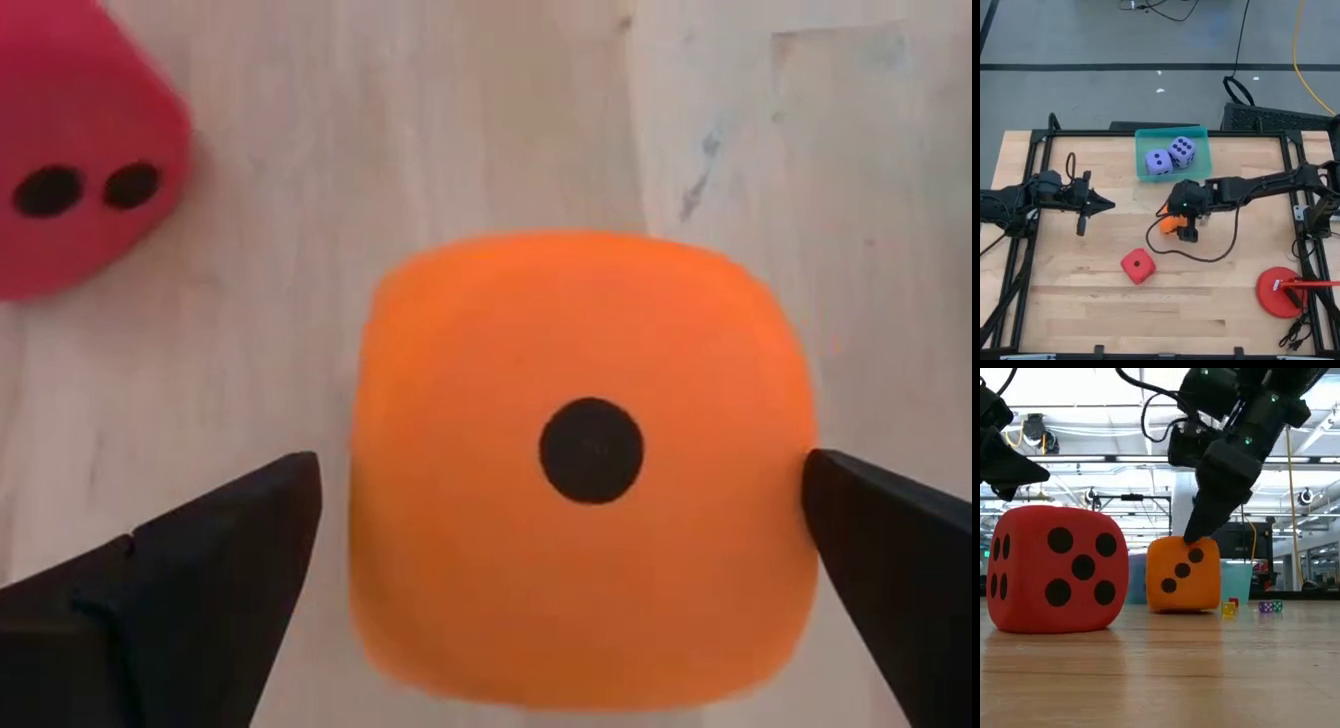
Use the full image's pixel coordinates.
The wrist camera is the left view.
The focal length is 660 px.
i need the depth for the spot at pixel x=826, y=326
Approximately 0.176 meters.
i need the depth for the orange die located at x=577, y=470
Approximately 0.100 meters.
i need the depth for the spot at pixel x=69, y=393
Approximately 0.183 meters.
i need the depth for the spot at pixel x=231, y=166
Approximately 0.194 meters.
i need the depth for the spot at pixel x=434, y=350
Approximately 0.103 meters.
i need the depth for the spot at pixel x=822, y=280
Approximately 0.178 meters.
